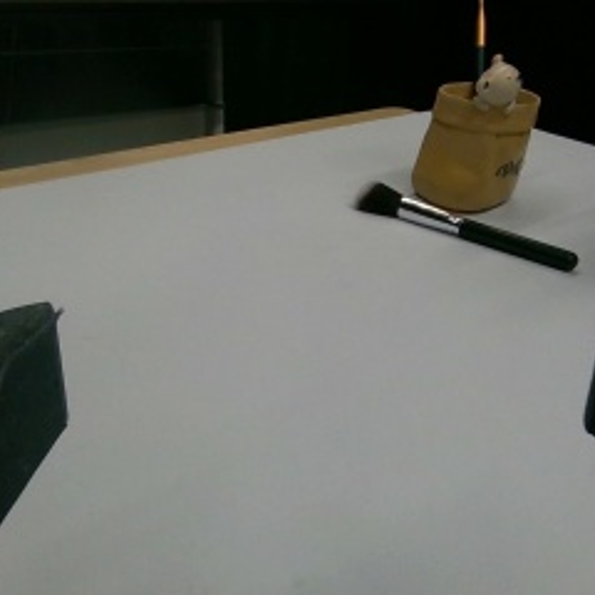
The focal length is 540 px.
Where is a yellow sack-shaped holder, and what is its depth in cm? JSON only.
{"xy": [477, 140], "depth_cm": 37.1}
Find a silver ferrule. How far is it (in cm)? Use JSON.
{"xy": [417, 211], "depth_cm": 37.8}
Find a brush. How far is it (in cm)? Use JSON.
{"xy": [380, 202], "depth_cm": 38.7}
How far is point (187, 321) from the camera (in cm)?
27.5
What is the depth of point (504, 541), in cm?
17.9
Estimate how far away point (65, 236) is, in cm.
34.5
